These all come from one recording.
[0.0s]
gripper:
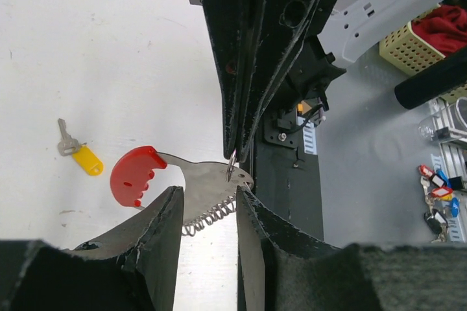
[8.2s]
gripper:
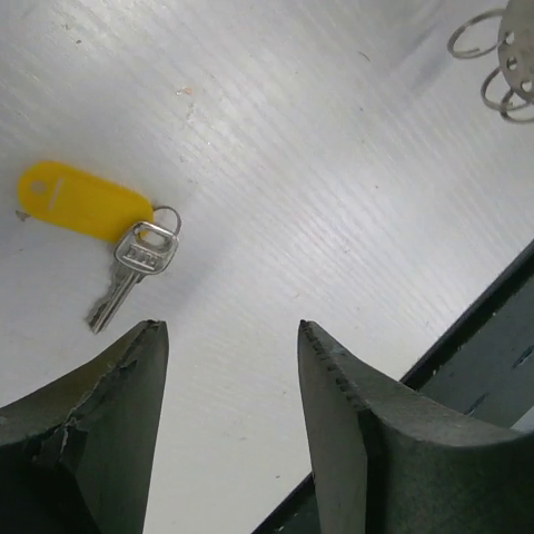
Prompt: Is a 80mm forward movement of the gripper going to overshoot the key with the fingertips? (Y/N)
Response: Y.

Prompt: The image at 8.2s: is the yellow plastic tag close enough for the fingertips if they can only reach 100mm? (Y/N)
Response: Y.

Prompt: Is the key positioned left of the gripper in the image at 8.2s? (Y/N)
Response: Y.

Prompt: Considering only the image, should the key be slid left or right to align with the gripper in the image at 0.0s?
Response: Right.

